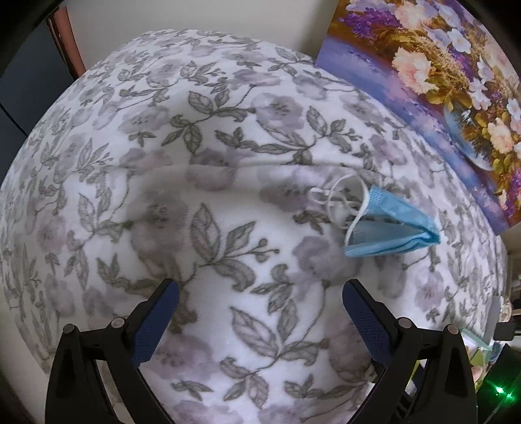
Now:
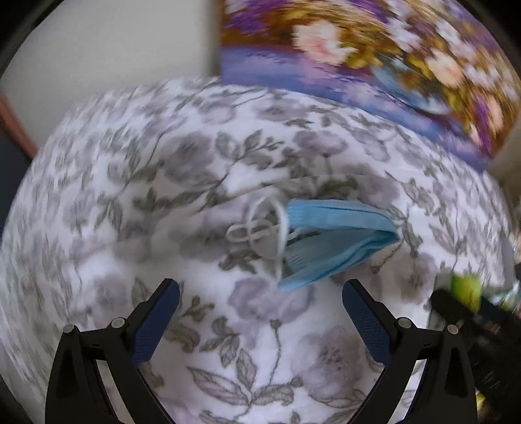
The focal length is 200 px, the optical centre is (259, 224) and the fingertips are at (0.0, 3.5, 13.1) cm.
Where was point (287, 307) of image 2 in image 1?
[339, 271]
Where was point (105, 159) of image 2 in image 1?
[186, 86]
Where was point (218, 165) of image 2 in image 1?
[307, 133]
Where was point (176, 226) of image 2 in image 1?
[265, 169]
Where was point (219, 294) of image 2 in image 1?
[286, 243]
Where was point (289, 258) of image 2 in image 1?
[356, 230]
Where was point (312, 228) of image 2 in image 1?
[384, 212]
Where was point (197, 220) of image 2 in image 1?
[287, 171]
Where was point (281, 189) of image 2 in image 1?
[359, 174]
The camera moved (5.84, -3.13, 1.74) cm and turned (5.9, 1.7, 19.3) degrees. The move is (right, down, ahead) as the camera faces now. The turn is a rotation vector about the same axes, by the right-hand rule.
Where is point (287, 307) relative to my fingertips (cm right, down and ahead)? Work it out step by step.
Match in image 1: (339, 271)
Lens distortion: too large to triangulate
Depth by eye ≈ 14.9 cm
Right of the camera ≈ 2.2 cm
Down from the camera ≈ 6.6 cm
Offset = (right, down, depth) − fingertips = (2.2, 6.6, 14.9) − (0.0, 3.5, 13.1) = (2.2, 3.1, 1.8) cm
Between the fingers? no
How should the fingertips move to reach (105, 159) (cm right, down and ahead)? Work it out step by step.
Match in image 1: (186, 86)
Lens distortion: too large to triangulate
Depth by eye ≈ 21.0 cm
Right of the camera ≈ -21.8 cm
Down from the camera ≈ -9.2 cm
Offset = (right, down, depth) − fingertips = (-21.8, -9.2, 21.0) − (0.0, 3.5, 13.1) = (-21.8, -12.7, 7.9) cm
Between the fingers? no
